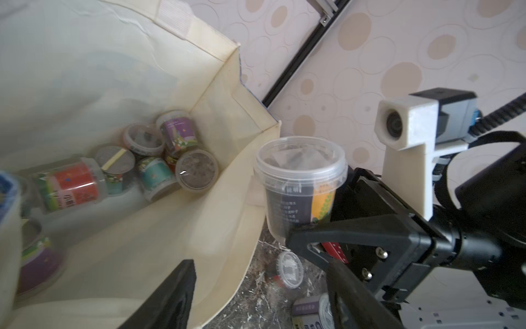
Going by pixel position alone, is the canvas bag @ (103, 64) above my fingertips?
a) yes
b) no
a) yes

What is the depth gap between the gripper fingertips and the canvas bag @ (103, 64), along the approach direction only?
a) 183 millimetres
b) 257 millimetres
a) 183 millimetres

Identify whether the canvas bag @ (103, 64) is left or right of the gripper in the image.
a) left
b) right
a) left

